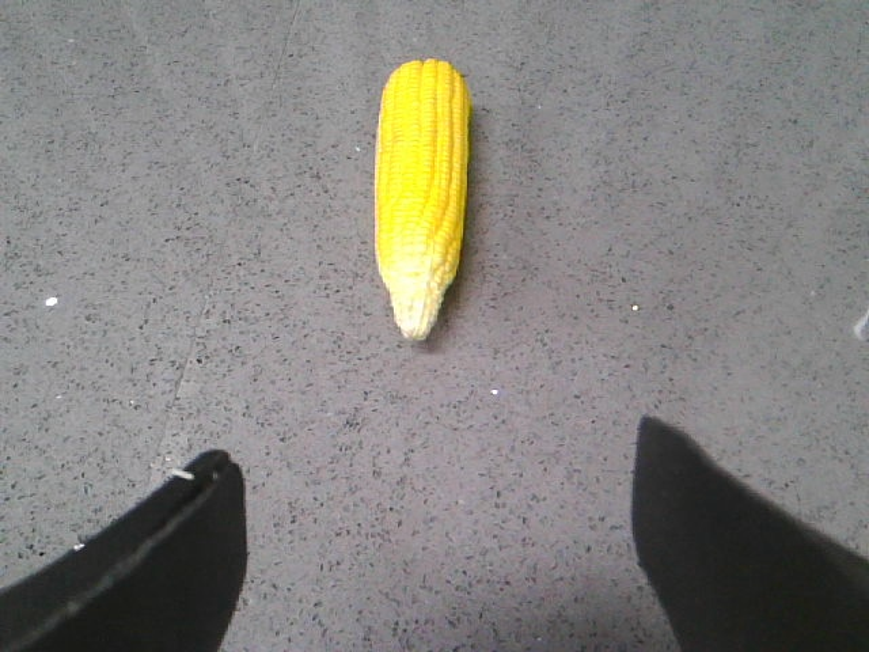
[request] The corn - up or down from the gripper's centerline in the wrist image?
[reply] up
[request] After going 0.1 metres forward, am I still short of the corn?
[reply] Yes
